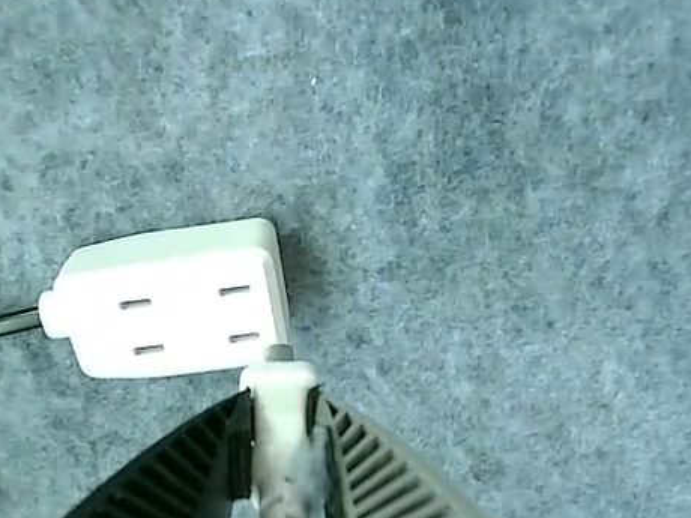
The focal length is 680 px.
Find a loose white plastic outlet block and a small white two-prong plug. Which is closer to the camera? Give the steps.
Loose white plastic outlet block: pixel (175, 302), depth ≈ 14.7 cm
Small white two-prong plug: pixel (284, 466), depth ≈ 12.1 cm
Compare the depths: 12.1 < 14.7
Closer to the camera: small white two-prong plug
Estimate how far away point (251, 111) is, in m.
0.148
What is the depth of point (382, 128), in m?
0.151
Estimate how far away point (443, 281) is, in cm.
17.0
